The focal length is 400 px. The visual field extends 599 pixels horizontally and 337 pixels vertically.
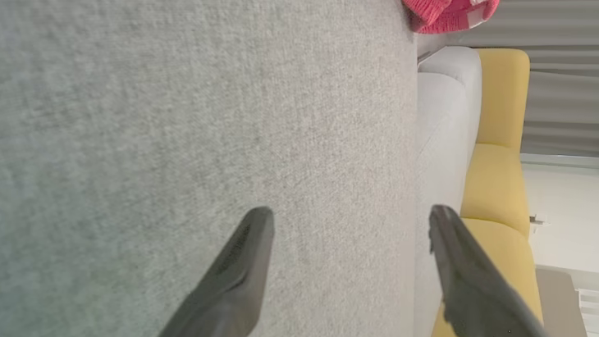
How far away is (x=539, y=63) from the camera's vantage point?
3196 mm

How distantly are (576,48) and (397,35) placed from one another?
3.650m

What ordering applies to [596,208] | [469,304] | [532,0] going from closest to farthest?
[469,304] < [596,208] < [532,0]

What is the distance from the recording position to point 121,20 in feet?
0.310

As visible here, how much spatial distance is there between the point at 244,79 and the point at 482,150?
2.696 metres

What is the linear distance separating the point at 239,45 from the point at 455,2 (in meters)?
0.245

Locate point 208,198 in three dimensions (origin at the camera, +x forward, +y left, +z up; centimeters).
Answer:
(12.1, 2.6, -0.9)

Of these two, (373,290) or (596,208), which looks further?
(596,208)

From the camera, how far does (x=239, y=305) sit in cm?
7.8

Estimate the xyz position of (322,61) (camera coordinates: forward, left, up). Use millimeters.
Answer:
(169, -10, 45)

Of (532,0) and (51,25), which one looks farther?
(532,0)

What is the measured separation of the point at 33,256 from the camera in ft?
0.281

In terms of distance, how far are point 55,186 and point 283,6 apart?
9.3cm

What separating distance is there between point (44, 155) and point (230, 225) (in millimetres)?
57

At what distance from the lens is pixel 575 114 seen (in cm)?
319.3

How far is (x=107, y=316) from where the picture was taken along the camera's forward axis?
9.9 cm

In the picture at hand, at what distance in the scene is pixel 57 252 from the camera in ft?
0.293

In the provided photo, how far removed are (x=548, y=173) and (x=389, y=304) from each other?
3.265 metres

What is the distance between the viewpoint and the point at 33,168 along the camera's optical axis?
0.084 metres

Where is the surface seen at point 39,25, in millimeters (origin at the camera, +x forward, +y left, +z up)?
(82, 49, 27)

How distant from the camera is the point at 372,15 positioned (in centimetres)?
21.9

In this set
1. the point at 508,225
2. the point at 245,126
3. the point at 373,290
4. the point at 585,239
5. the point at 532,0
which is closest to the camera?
the point at 245,126

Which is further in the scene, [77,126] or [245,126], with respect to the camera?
[245,126]
